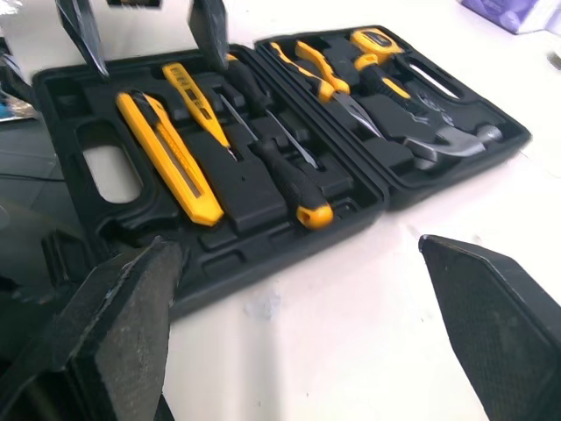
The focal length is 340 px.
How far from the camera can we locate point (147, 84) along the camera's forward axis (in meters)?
0.289

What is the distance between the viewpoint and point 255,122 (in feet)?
0.915

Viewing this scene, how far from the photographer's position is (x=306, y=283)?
21.5 cm

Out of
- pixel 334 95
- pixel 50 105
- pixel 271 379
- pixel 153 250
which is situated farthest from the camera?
pixel 334 95

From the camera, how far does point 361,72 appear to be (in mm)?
348

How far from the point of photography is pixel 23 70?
30.2 centimetres

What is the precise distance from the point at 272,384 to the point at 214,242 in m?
0.086

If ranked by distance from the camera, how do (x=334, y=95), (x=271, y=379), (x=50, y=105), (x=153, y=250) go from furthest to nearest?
(x=334, y=95), (x=50, y=105), (x=271, y=379), (x=153, y=250)

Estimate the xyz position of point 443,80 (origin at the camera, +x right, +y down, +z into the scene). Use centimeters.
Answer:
(17.4, -13.9, 36.3)

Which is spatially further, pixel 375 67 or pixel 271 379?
pixel 375 67

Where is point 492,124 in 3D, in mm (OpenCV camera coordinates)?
(202, -82, 326)

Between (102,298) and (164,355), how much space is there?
0.090 feet

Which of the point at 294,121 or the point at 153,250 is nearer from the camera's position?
the point at 153,250

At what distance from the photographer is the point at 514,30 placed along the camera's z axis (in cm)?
55.8

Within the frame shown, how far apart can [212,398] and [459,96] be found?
0.357m

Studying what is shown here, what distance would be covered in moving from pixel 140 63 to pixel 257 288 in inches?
8.81

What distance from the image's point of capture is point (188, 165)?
23.5cm

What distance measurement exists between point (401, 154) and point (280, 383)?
192 millimetres

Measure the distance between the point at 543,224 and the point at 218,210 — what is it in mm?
267

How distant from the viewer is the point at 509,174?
31.8 centimetres

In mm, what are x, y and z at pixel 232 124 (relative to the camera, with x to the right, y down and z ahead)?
(-39, -71, 281)

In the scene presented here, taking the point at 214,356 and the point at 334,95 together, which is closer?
the point at 214,356

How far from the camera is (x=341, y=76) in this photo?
13.32 inches
